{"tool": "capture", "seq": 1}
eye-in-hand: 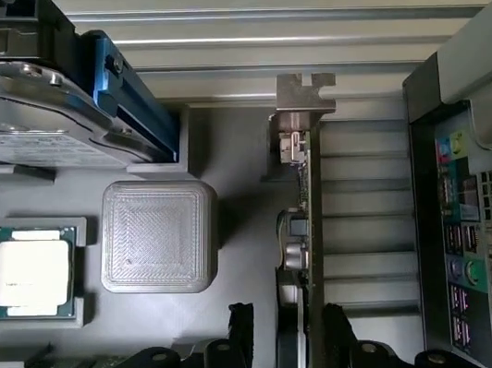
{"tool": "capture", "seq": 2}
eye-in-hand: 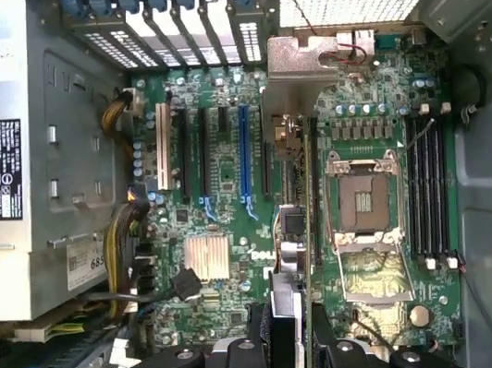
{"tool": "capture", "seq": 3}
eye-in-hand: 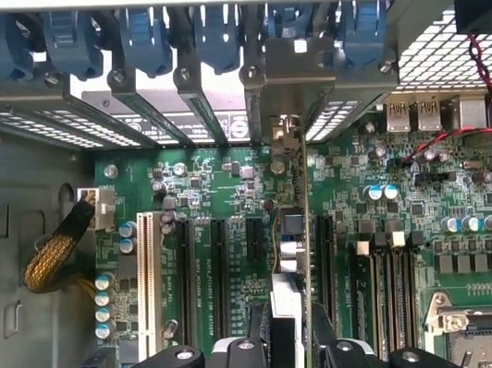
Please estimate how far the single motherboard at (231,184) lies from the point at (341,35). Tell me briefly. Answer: ~13.2cm
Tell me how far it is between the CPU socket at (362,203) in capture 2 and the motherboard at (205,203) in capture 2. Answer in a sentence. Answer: That's roughly 15.5cm.
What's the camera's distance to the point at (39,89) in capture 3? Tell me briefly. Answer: 11.2cm or so.
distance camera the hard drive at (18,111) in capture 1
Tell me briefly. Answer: Maybe 10.9cm.
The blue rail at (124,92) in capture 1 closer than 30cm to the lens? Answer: Yes
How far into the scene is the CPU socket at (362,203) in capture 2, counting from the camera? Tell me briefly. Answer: Approximately 35.6cm.
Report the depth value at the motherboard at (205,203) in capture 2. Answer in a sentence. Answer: I'd say 35.8cm.
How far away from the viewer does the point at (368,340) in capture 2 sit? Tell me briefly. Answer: Roughly 35.5cm.
